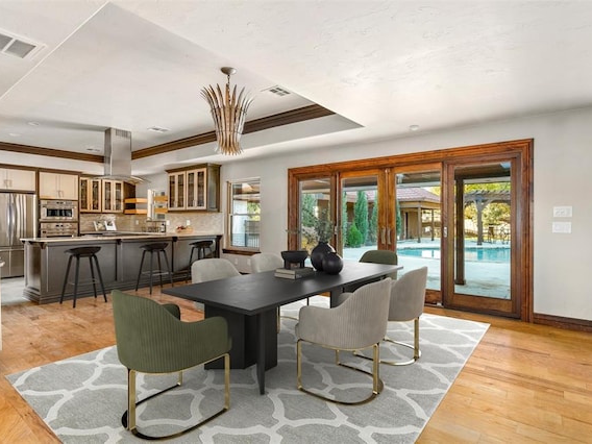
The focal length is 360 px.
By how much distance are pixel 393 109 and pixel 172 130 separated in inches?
160

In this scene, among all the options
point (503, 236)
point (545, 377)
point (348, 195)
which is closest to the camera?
point (545, 377)

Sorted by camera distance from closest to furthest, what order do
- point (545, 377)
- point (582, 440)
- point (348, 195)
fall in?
point (582, 440), point (545, 377), point (348, 195)

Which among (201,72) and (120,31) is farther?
(201,72)

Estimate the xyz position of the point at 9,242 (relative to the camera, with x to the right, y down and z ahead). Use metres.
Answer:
(-5.77, 0.41, 7.39)

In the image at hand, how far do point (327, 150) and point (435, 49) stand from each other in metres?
3.47

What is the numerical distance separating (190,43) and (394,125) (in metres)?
2.58

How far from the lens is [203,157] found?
6.83 meters

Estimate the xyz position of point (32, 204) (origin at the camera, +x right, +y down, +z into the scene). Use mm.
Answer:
(-5568, -363, 7740)

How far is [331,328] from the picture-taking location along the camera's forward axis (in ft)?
7.71

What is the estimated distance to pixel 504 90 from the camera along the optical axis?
3.29 m

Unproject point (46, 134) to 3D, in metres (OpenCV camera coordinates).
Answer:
(-4.42, -1.54, 6.47)

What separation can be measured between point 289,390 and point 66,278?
4.10m

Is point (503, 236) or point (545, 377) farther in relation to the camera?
point (503, 236)

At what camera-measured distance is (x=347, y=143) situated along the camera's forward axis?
218 inches

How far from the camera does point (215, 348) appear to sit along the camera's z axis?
2186 millimetres

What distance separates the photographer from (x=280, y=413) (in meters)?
2.22

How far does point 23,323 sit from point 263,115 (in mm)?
4007

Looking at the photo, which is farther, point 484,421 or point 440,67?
point 440,67

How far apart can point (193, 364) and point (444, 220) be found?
3.88m

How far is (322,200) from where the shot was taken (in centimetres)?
613

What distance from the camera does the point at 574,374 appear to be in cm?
276

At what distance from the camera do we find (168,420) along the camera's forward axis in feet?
7.14
